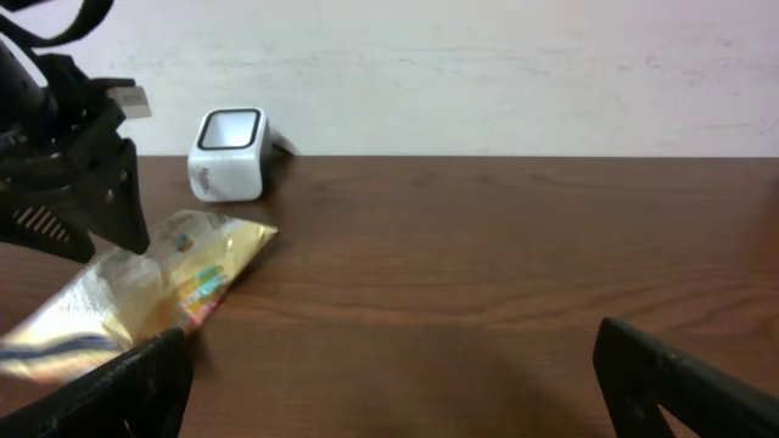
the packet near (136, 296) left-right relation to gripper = left
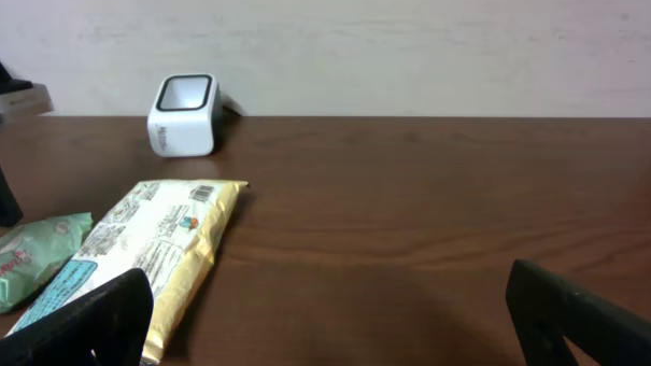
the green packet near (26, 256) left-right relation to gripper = left
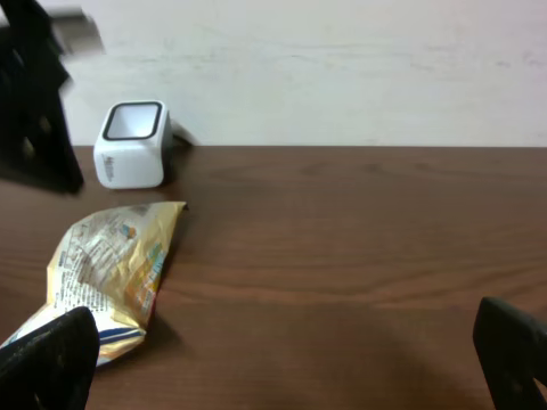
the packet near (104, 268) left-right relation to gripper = left
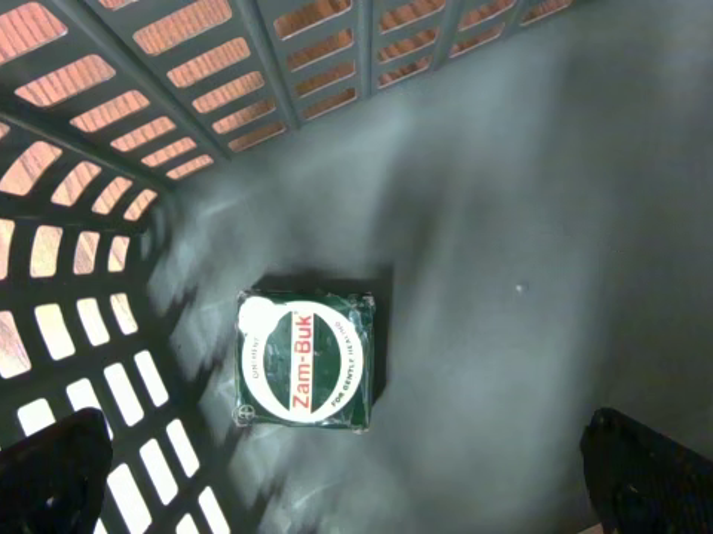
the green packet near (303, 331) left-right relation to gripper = left
